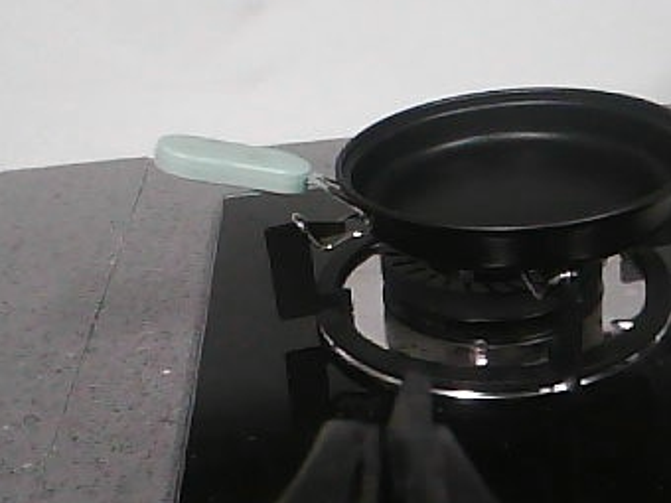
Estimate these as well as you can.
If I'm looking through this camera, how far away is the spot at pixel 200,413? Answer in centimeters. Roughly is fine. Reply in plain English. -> Seen from the camera, the spot at pixel 200,413 lies at a depth of 43 cm.
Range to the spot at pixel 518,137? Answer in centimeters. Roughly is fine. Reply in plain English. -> The range from the camera to the spot at pixel 518,137 is 52 cm.
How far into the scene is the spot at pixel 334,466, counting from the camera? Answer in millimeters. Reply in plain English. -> From the lens, the spot at pixel 334,466 is about 103 mm away.
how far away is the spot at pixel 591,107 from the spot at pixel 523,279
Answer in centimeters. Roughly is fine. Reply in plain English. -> The 3D distance between the spot at pixel 523,279 and the spot at pixel 591,107 comes to 15 cm.
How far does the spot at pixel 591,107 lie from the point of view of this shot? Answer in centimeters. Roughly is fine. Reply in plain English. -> The spot at pixel 591,107 is at a depth of 50 cm.
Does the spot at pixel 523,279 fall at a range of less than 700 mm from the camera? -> Yes.
